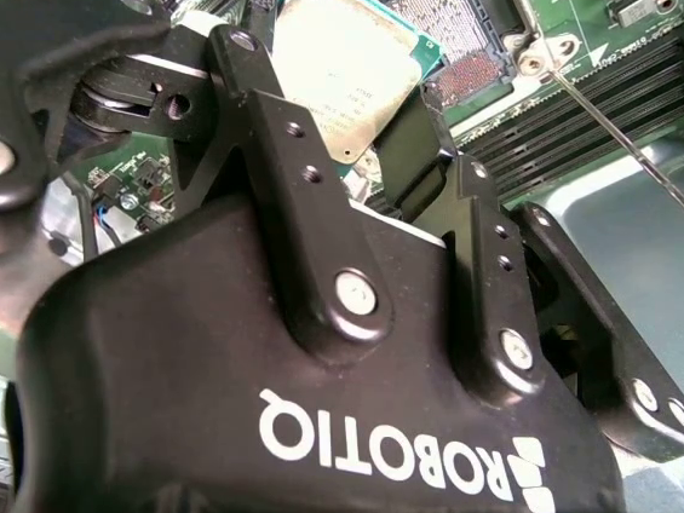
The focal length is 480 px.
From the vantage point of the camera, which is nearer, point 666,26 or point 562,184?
point 666,26

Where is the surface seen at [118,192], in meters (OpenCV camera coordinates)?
(-0.100, -0.028, 0.210)

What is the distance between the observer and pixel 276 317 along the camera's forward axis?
71mm

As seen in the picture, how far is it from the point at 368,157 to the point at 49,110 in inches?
5.02

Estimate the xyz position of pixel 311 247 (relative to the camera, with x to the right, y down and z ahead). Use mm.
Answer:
(-5, -1, 72)

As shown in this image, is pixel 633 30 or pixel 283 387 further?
pixel 633 30

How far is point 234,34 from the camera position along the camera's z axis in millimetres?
114

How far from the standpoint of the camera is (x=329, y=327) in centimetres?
6.6

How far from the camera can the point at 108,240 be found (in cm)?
20.2

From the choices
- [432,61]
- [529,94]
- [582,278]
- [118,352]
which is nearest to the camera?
[118,352]

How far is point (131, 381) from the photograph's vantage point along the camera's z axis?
0.054 m

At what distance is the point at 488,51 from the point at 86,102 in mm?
132

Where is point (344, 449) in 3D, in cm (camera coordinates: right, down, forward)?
(0.0, 2.5, 6.2)

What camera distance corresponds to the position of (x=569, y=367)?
0.112 metres

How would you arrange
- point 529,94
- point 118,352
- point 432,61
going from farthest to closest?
point 529,94, point 432,61, point 118,352

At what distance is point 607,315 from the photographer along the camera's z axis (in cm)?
11.1

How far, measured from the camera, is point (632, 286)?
0.178m

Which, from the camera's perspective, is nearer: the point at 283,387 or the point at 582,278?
the point at 283,387

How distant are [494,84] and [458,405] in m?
0.137

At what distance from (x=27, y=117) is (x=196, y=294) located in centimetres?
3.6

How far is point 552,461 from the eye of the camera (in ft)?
0.267

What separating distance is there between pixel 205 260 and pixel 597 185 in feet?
0.639
